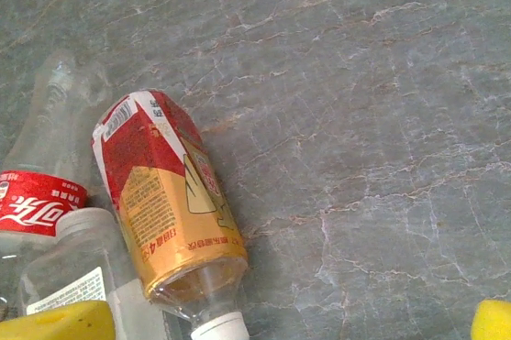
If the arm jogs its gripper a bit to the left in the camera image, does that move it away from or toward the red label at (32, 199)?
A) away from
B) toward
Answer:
B
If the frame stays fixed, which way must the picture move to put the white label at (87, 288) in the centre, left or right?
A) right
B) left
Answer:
A
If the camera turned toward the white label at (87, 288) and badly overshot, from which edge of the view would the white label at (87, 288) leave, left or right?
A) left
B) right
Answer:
B
